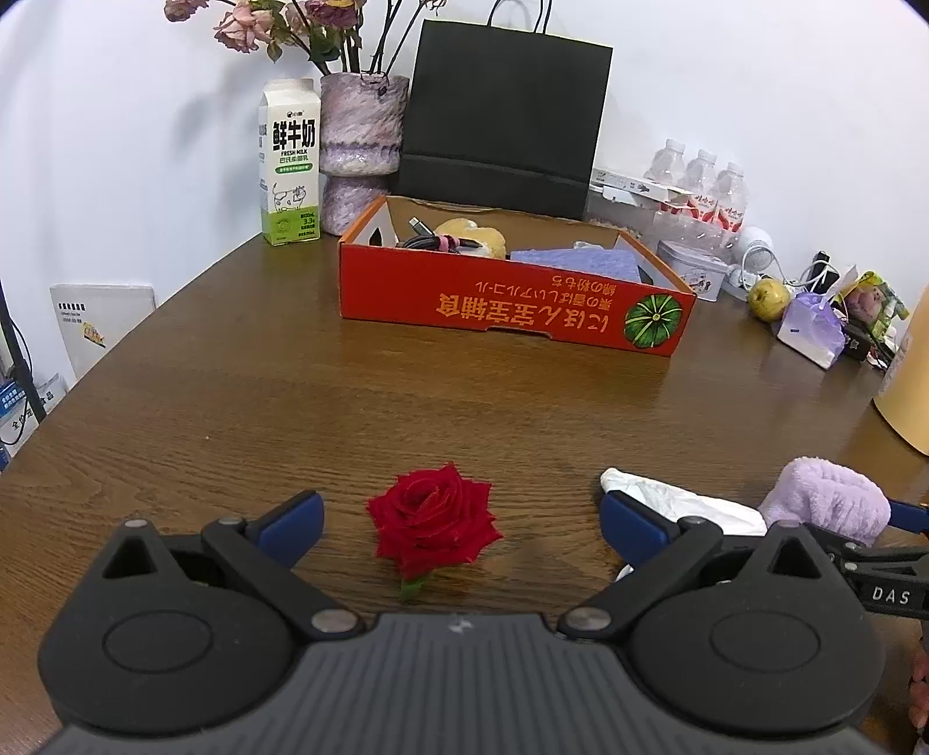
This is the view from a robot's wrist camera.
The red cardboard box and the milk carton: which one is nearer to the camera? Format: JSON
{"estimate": "red cardboard box"}
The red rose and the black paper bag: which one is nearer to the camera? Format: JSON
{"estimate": "red rose"}
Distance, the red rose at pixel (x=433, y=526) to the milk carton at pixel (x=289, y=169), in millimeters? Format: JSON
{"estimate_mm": 510}
